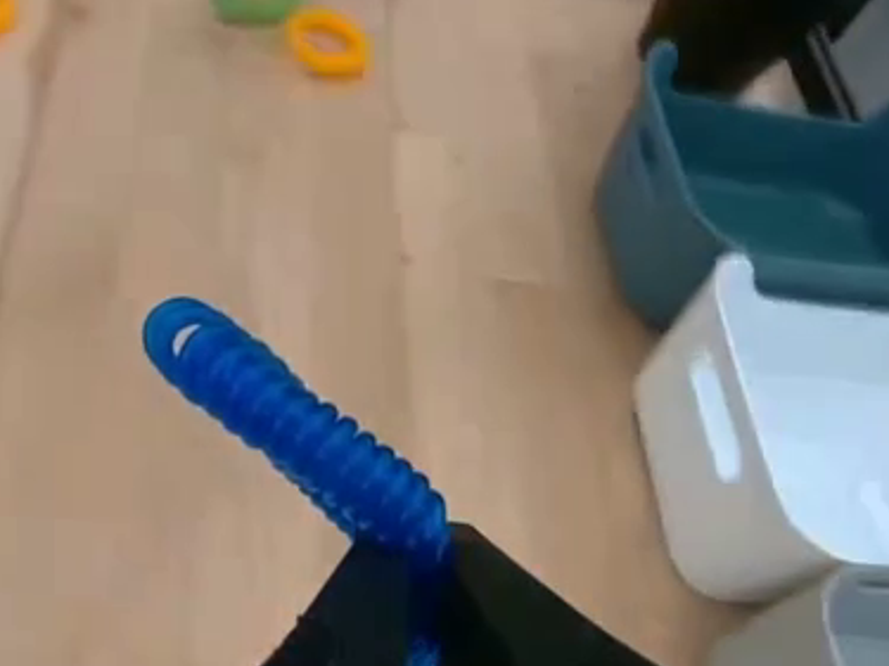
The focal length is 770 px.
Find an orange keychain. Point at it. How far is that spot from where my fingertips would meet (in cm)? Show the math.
Where the fingertips would meet: at (414, 557), depth ≈ 10.9 cm
Orange keychain: at (333, 65), depth ≈ 44.2 cm
Forward = object depth - fingertip depth = 44.2 - 10.9 = 33.3 cm
Right of the fingertips ≈ -1.5 cm
Down from the fingertips ≈ -22.7 cm
Straight-line distance = √(forward² + right² + down²) = √(33.3² + (-1.5)² + (-22.7)²) = 40.3 cm
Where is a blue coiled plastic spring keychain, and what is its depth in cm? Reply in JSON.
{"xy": [375, 496], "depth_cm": 9.9}
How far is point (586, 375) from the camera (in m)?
0.380
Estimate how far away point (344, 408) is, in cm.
34.4
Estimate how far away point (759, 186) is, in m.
0.462
